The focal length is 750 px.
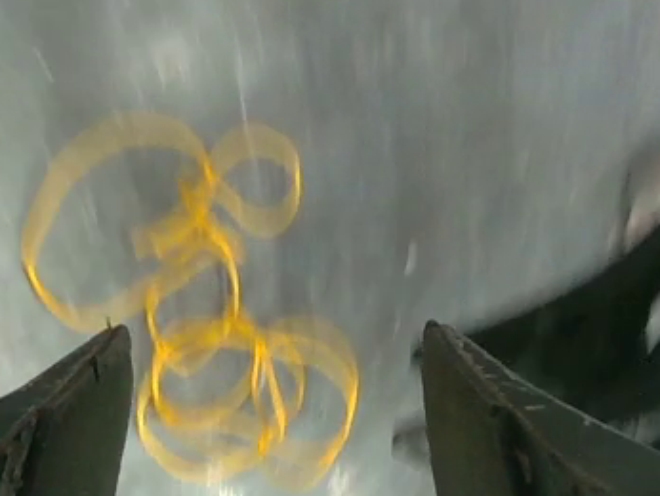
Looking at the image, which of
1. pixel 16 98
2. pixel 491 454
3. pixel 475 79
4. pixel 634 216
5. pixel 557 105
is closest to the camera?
pixel 491 454

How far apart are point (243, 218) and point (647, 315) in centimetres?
15.2

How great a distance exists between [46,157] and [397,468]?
249 millimetres

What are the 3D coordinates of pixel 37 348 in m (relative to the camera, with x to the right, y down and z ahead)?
(-0.092, 0.031, 0.229)

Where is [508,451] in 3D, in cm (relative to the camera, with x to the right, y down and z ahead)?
(2.1, 2.4, 8.8)

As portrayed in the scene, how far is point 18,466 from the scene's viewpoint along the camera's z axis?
0.08 metres

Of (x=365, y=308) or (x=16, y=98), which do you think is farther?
(x=365, y=308)

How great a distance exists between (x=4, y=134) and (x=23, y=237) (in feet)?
0.10

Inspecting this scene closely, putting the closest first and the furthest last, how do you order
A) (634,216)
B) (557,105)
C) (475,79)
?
(475,79) < (557,105) < (634,216)

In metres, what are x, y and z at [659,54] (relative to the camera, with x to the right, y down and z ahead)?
(0.227, -0.134, 0.529)

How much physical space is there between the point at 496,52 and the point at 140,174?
0.706 feet

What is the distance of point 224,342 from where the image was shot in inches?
11.22

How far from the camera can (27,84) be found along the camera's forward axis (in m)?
0.21

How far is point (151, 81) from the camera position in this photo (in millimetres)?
241

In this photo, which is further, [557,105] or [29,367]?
[557,105]

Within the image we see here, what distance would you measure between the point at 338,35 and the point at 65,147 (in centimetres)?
12.6

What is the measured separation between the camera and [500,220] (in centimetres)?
41.5

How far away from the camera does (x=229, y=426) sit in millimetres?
295

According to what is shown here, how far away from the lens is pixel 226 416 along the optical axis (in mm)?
292

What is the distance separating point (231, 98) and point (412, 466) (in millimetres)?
227

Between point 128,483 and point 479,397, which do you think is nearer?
point 479,397

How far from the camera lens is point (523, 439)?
0.295 feet

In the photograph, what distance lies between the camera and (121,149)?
238mm
